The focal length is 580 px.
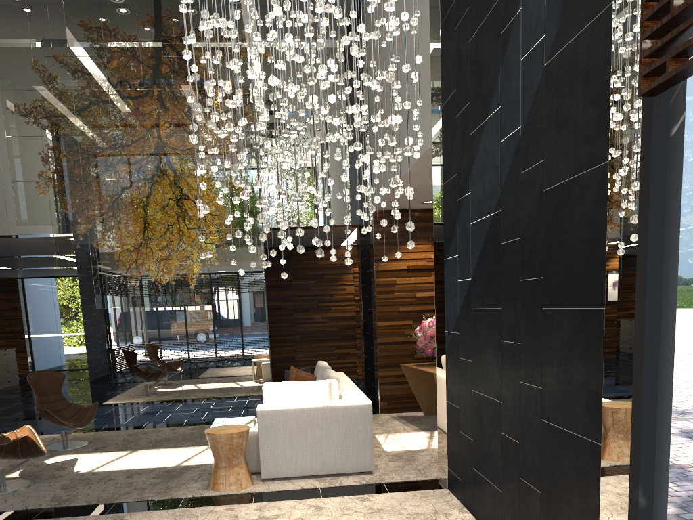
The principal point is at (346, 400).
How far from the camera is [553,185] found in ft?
8.81

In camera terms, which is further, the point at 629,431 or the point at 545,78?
the point at 545,78

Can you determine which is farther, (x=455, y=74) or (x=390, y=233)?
(x=390, y=233)

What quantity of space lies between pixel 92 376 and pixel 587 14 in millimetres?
8460

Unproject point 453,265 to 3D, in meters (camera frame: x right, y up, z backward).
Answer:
(0.79, 1.00, -4.31)

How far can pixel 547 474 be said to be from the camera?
2.94 m

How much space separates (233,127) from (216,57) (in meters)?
0.86

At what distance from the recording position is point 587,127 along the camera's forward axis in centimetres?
237

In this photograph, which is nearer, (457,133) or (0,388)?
(457,133)

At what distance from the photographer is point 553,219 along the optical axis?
2705 mm

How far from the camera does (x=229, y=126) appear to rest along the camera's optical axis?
106 inches

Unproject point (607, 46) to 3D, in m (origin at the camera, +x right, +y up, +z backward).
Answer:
(0.98, 1.33, -2.20)

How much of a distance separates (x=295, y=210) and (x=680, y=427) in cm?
799

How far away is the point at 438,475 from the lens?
521cm

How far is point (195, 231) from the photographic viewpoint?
807 centimetres

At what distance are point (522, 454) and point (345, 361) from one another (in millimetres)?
9315

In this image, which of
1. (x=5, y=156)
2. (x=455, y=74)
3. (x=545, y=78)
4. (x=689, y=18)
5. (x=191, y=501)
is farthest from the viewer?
(x=5, y=156)

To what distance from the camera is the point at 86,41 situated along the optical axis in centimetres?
758

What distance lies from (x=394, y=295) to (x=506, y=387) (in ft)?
15.8

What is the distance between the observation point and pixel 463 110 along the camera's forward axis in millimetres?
3878

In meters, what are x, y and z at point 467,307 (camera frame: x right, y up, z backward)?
(0.84, 0.64, -4.05)

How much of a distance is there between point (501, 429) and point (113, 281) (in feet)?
21.0

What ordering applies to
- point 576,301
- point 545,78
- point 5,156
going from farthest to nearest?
point 5,156 > point 545,78 > point 576,301
